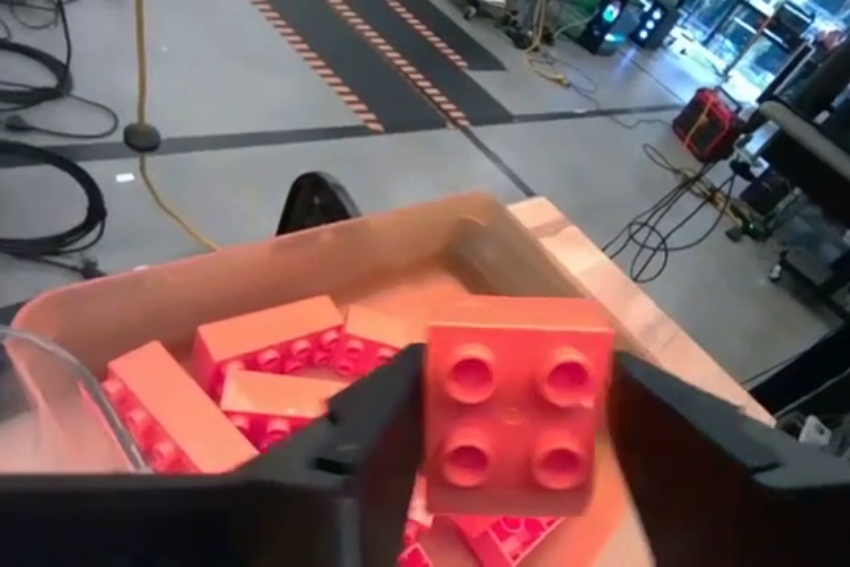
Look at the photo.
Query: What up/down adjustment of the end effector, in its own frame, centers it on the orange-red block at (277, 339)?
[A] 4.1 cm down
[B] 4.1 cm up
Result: A
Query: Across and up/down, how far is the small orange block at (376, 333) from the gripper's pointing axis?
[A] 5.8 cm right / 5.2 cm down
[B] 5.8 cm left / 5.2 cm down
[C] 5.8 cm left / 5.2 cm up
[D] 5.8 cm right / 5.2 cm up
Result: B
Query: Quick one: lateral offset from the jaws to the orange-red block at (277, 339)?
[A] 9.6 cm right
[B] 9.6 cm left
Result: B
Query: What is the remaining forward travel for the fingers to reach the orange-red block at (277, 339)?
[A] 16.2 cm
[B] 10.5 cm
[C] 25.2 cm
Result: B
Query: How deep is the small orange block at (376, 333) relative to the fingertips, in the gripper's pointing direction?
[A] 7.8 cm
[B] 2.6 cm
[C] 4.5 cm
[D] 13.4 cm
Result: D
